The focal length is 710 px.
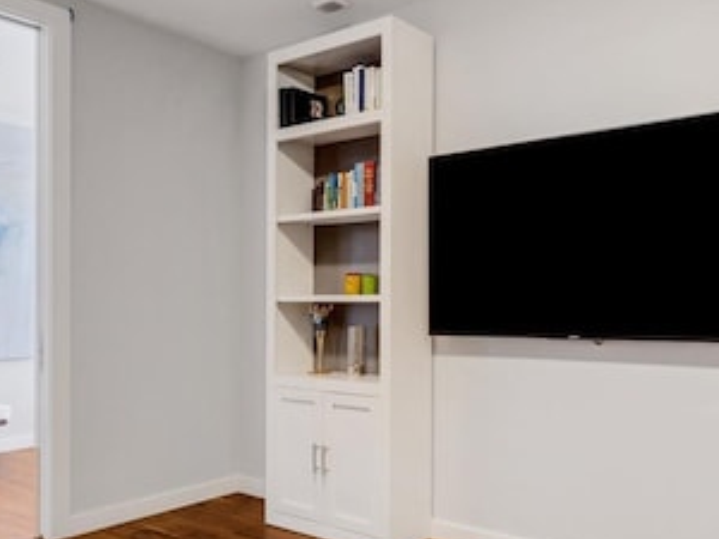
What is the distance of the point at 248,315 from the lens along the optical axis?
453 centimetres

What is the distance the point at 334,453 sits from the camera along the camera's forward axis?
3.49 metres

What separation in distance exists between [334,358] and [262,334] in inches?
25.8

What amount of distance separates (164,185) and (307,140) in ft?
2.94

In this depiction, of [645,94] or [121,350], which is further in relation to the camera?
[121,350]

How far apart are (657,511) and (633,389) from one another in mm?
495

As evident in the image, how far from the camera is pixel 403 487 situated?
3325 mm

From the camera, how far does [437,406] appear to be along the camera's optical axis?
3.47 m

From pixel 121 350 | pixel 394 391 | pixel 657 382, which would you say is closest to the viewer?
pixel 657 382

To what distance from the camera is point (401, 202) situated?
3.39 m

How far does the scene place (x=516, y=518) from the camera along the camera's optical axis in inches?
124

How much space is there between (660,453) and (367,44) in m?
2.36

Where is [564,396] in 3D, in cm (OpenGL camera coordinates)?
(91, -56, -301)

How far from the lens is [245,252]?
4.56m

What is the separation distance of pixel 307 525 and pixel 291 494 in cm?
19

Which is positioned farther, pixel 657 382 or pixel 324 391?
pixel 324 391

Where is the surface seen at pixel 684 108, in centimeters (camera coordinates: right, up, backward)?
(130, 64, -271)

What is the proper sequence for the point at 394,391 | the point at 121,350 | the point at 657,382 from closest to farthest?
the point at 657,382 < the point at 394,391 < the point at 121,350

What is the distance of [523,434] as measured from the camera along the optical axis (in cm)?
314

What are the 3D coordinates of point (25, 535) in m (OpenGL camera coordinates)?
(-1.67, -1.36, -3.73)

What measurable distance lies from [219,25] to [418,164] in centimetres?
150

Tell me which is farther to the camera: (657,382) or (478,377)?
(478,377)

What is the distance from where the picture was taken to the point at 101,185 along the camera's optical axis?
12.8 feet
